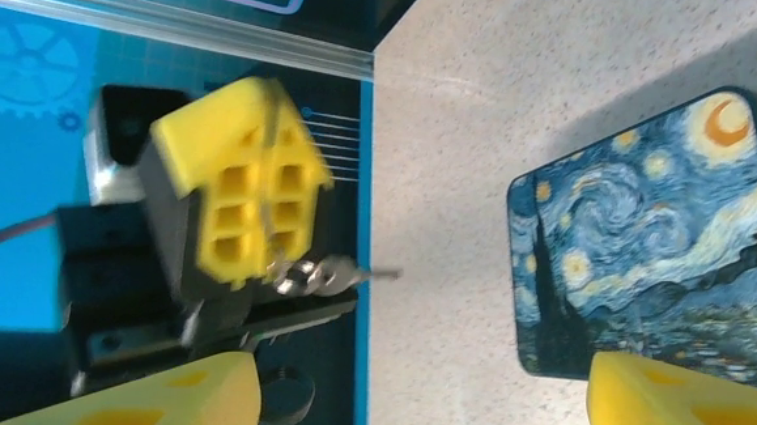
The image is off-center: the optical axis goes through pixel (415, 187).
(1) Roughly where is the key relative to the camera, in m? Use x right, y down, z forward for the axes and give x, y, z.
Solution: (-0.031, 0.036, 0.205)
